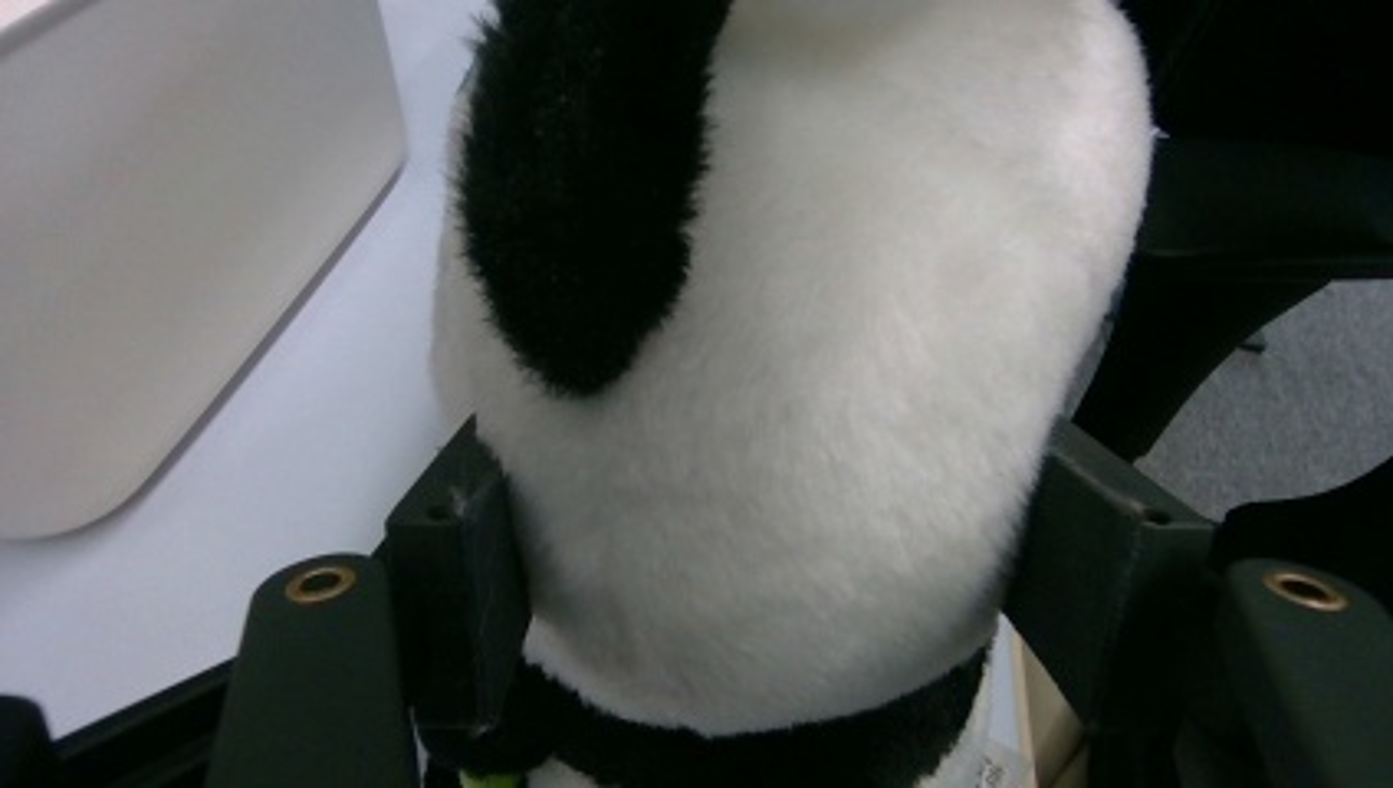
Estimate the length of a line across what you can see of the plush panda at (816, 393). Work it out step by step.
Real size ≈ 7.2 cm
Edges: (452, 383), (1060, 401)
Size in pixels = √((1060 − 452)² + (401 − 383)²) = 608 px
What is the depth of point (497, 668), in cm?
7.8
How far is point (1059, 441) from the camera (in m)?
0.084
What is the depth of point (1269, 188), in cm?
37.0
